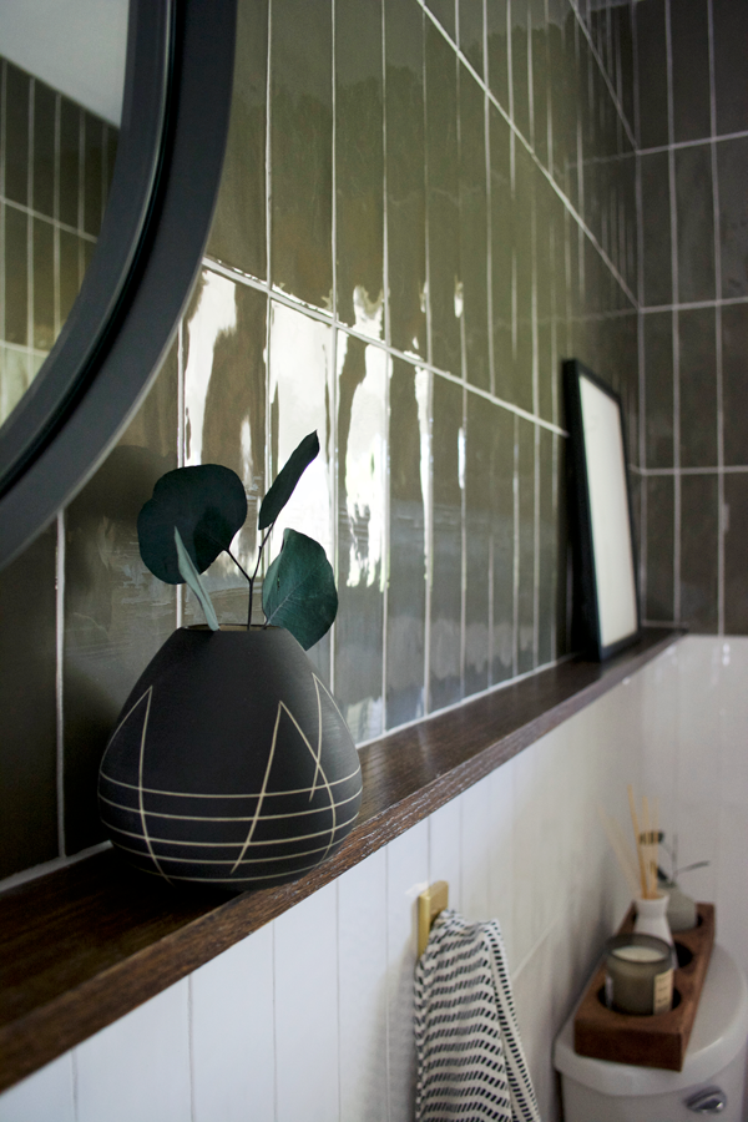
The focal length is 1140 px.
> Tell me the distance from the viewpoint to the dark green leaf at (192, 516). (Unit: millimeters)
The depth is 566 millimeters.
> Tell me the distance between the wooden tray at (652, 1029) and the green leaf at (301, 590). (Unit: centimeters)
Close to 88.9 centimeters.
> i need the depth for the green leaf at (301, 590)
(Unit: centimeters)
It's roughly 59.5 centimeters from the lens.
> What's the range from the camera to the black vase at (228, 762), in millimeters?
507 millimeters from the camera.
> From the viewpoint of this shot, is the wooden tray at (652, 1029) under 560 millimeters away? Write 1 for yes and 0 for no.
0
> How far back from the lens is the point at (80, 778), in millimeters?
The camera is 574 millimeters from the point at (80, 778).
